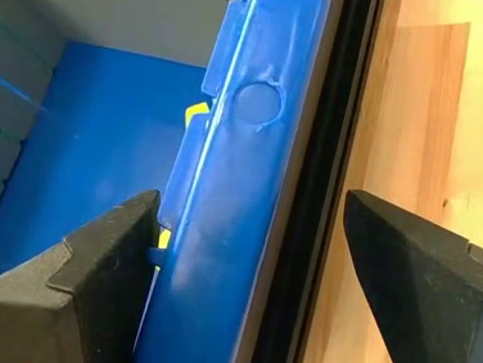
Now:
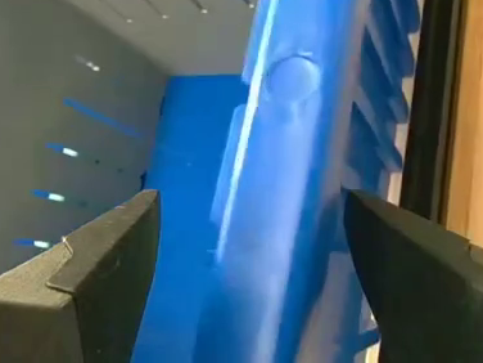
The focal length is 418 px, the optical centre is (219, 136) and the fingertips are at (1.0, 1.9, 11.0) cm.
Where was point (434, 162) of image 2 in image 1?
[333, 158]
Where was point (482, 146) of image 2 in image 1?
[377, 147]
